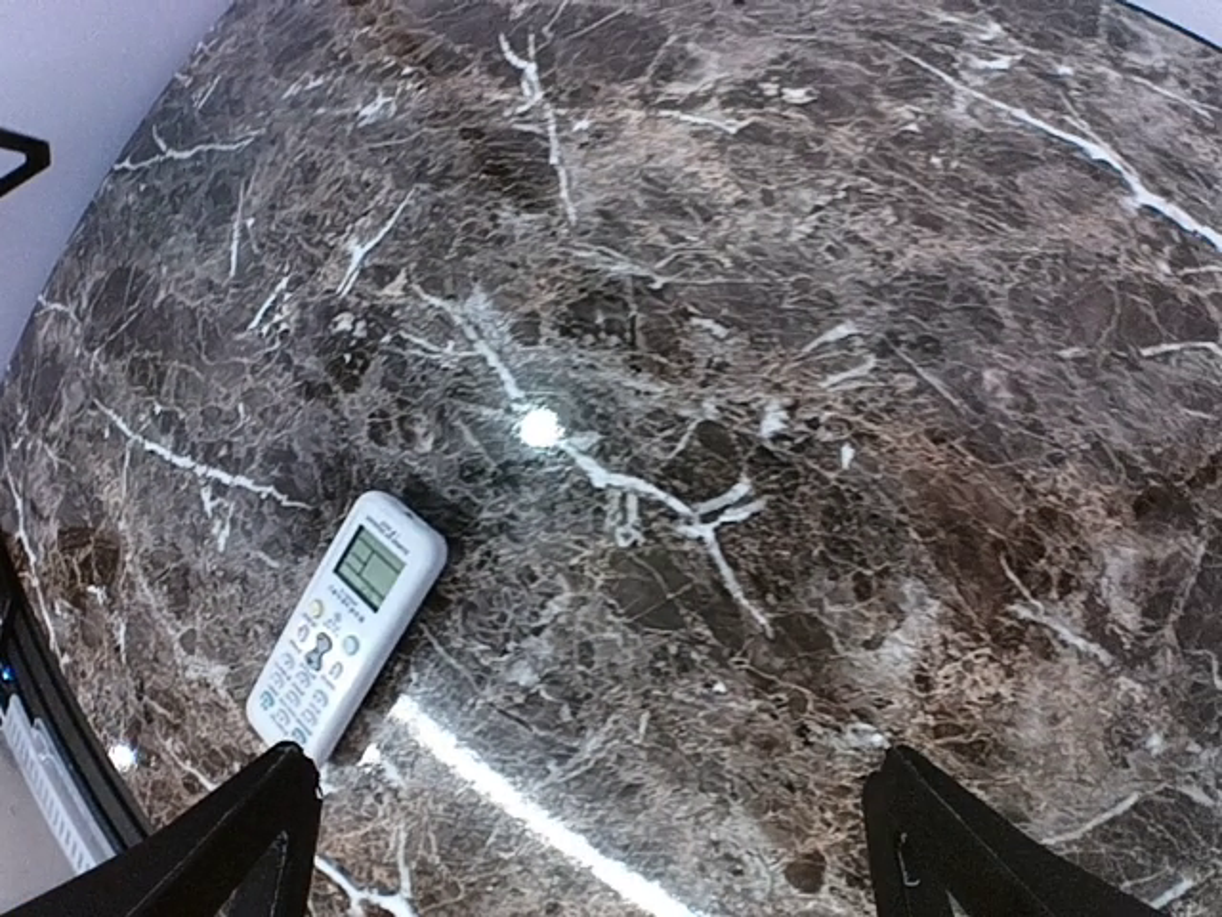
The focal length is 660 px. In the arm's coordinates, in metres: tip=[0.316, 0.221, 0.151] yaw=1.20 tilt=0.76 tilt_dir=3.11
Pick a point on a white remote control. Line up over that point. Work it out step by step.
White remote control: pixel (384, 562)
Going straight down, the gripper lands at: (717, 700)
Offset right in the picture ≈ -0.129 m
Offset up in the picture ≈ 0.052 m
Picture right, in the arm's axes = (cos(yaw), sin(yaw)) = (cos(1.20), sin(1.20)) = (0.362, 0.932)
Picture up, in the arm's axes = (-sin(yaw), cos(yaw)) = (-0.932, 0.362)
Move = offset right · picture right + offset up · picture up = -0.129 · (0.362, 0.932) + 0.052 · (-0.932, 0.362) = (-0.095, -0.101) m
Goal = tip + move = (0.316, 0.221) + (-0.095, -0.101) = (0.221, 0.120) m
Distance to move = √((-0.095)² + (-0.101)²) = 0.139 m
Lined up already (within 0.02 m)? 0.139 ≥ 0.02, so no
